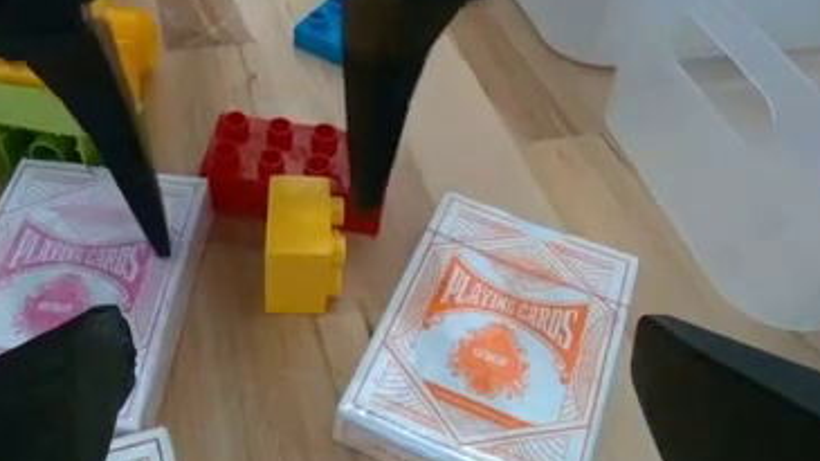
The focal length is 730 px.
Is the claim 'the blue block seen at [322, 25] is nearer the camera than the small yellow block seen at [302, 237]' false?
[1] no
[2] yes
2
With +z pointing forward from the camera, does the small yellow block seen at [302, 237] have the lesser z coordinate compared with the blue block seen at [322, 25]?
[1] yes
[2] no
1
